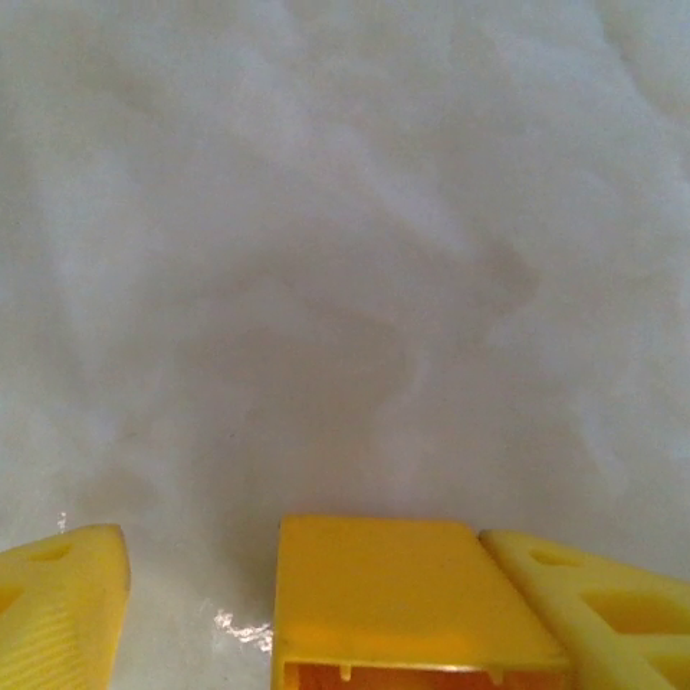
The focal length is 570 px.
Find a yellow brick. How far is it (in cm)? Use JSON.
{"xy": [413, 595], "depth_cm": 7.4}
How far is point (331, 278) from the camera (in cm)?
9.7
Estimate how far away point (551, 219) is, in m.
0.097
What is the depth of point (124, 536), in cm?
9.2
